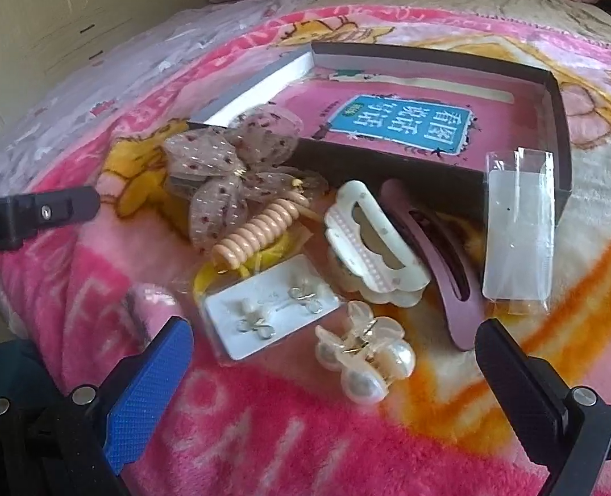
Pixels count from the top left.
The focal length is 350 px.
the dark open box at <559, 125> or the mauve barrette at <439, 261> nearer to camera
mauve barrette

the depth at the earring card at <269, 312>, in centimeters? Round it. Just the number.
18

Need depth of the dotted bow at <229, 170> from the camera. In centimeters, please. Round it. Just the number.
21

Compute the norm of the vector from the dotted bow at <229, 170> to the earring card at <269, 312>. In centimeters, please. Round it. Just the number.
9

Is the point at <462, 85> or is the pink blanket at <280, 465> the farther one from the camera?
point at <462, 85>

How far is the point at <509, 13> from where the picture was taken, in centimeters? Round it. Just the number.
65

